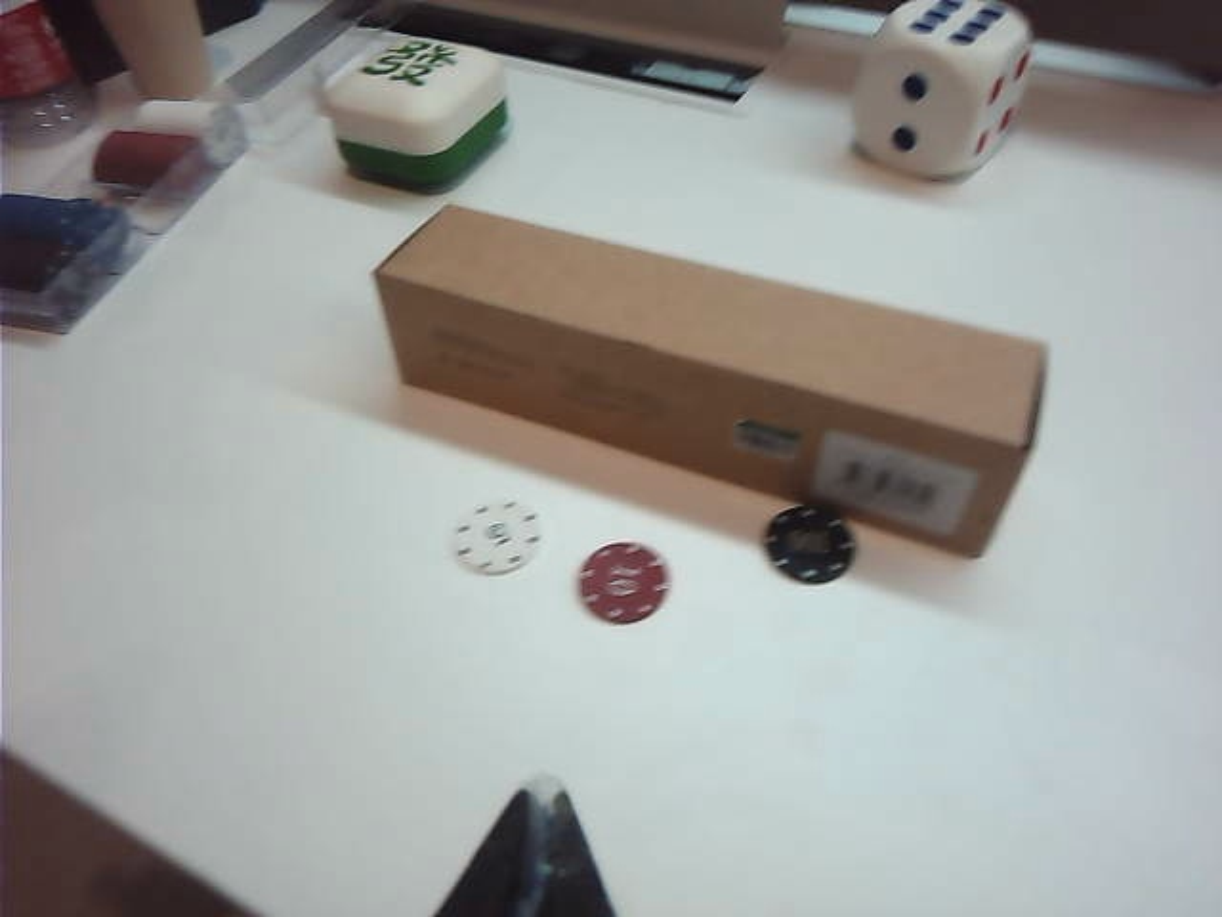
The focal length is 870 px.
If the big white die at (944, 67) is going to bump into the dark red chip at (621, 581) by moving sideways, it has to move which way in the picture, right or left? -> Left
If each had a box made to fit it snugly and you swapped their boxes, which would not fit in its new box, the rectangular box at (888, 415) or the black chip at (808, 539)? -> The rectangular box
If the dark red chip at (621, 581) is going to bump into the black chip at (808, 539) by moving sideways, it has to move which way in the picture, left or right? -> Right
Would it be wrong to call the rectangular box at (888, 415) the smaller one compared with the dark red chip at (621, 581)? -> Yes
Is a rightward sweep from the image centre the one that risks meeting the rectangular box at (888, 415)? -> Yes
